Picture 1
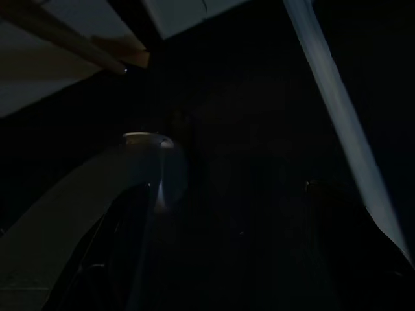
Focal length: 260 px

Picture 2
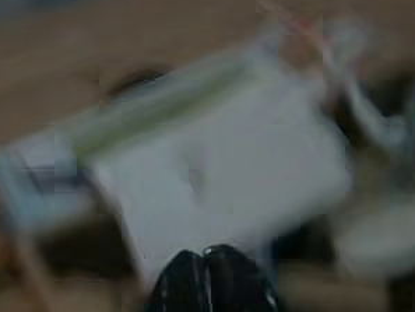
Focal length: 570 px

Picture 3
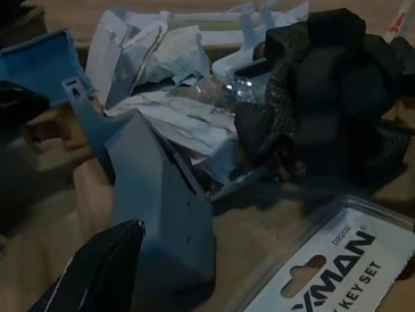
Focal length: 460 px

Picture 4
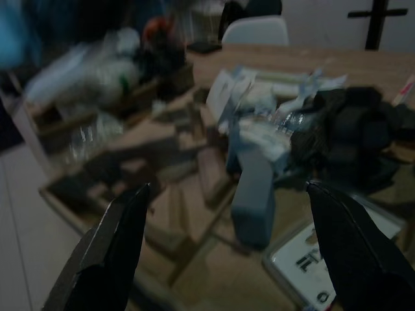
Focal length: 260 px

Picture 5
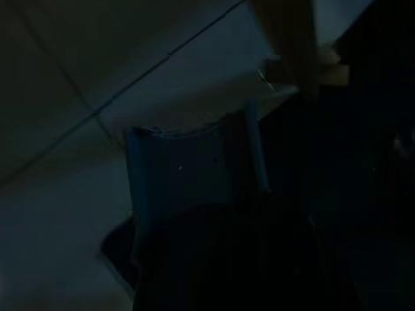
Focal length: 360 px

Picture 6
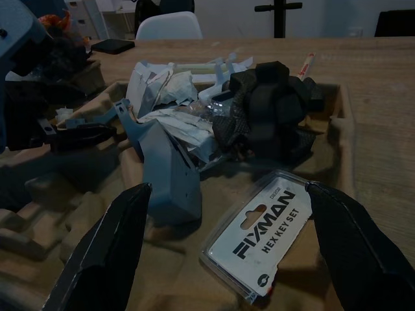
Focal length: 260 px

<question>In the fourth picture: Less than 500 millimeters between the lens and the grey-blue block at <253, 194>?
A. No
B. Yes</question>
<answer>B</answer>
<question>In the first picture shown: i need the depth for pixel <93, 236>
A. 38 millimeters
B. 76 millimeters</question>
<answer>B</answer>
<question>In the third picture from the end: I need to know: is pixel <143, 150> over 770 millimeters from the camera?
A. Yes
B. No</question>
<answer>B</answer>
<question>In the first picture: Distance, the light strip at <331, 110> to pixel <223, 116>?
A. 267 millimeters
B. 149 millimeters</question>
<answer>A</answer>
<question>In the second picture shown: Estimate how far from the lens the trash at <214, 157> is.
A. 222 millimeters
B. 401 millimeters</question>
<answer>A</answer>
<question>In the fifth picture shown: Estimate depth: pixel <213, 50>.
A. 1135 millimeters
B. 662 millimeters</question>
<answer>B</answer>
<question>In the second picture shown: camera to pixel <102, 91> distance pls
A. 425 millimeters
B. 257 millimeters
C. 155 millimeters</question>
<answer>A</answer>
